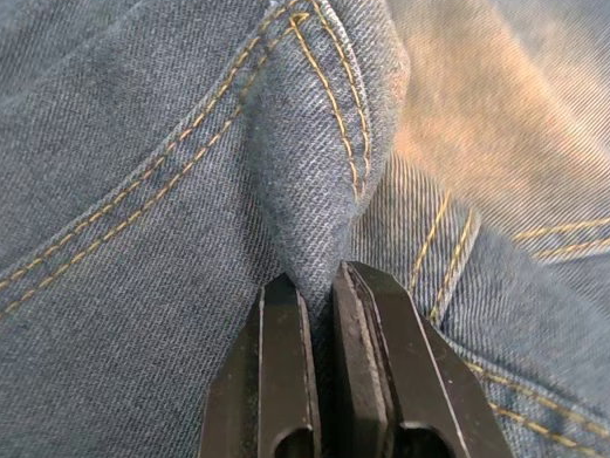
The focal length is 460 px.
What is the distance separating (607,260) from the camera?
10.4 cm

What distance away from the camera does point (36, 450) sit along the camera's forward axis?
82 mm

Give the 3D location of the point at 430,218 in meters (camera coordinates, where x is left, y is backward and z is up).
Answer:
(-0.027, -0.098, 0.002)

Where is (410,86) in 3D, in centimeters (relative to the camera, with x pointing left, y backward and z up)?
(-2.6, -11.4, 3.5)

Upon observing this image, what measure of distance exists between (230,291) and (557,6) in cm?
12.7

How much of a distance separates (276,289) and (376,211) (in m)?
0.031

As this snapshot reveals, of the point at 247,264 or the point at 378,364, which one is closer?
the point at 378,364

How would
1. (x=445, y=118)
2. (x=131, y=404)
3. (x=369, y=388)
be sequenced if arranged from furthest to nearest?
(x=445, y=118) → (x=131, y=404) → (x=369, y=388)

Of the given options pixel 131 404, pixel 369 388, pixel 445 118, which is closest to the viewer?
pixel 369 388

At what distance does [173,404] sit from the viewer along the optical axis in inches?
3.35

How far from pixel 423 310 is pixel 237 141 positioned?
52 mm

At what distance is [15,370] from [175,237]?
0.129ft

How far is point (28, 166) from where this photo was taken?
9.7cm

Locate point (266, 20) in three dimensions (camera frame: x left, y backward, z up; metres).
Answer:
(0.008, -0.098, 0.045)

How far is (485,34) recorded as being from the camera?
12.6cm

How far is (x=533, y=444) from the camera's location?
80 mm

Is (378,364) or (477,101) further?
(477,101)

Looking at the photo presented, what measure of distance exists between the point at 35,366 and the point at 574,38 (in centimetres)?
16.1

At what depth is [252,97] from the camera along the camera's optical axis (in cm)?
9.7

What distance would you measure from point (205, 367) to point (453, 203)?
6.4 cm

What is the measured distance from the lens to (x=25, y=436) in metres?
0.082

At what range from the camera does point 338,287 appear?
81mm
